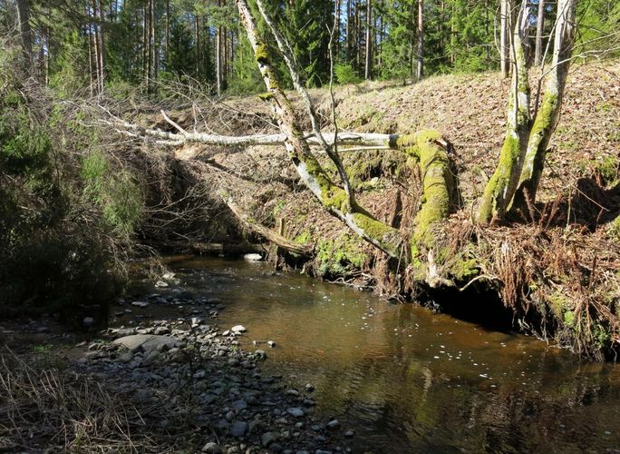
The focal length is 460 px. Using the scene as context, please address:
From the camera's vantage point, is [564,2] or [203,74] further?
[203,74]

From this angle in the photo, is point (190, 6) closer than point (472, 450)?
No

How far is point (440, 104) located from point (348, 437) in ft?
35.5

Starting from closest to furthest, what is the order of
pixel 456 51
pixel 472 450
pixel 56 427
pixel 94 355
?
pixel 56 427 < pixel 472 450 < pixel 94 355 < pixel 456 51

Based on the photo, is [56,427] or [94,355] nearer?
[56,427]

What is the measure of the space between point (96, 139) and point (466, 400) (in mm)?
8200

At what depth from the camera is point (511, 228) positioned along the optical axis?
7328 millimetres

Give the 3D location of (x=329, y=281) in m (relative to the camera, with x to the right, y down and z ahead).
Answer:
(0.43, 1.22, 10.33)

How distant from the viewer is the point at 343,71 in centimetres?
1836

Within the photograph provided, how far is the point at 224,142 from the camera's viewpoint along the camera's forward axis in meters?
11.9

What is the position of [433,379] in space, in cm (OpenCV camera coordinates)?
(148, 182, 555)

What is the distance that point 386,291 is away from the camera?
888 cm

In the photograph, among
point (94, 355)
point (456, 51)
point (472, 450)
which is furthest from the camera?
point (456, 51)

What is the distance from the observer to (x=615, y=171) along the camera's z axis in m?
8.27

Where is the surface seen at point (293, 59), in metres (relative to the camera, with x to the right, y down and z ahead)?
(-0.31, -3.13, 8.68)

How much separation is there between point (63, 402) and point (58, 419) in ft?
0.52

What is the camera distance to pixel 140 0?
680 inches

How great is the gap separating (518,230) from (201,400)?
5.33 meters

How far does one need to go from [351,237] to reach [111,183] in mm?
5112

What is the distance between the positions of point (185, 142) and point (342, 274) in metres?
5.94

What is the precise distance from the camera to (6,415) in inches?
139

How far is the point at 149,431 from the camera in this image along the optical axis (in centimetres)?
361

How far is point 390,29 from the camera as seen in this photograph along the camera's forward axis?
20672 millimetres
